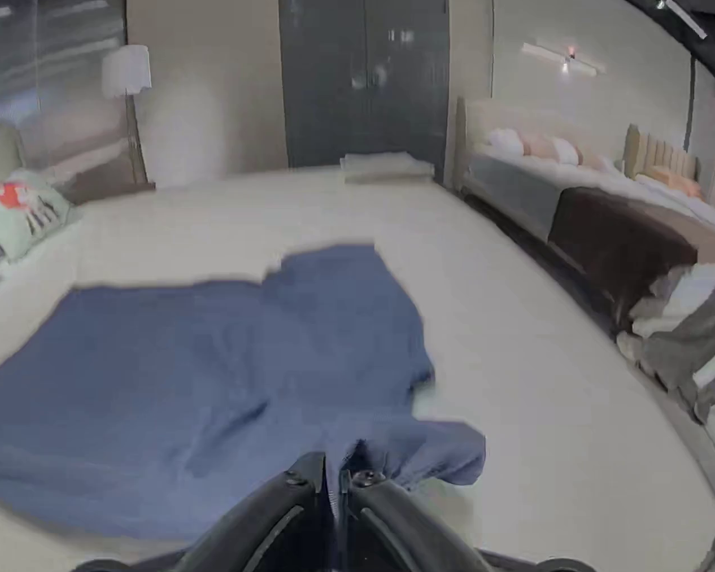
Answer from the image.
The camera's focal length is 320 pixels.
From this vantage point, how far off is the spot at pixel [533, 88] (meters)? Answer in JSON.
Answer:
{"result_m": 2.495}
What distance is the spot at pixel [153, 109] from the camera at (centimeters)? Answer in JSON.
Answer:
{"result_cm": 219.8}
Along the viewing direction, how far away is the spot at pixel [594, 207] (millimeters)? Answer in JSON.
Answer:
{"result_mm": 1250}
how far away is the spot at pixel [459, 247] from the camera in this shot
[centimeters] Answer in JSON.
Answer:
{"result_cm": 61.0}
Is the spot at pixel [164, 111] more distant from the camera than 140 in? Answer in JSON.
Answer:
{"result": false}
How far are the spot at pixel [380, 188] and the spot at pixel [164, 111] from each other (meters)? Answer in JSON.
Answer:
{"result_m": 2.487}
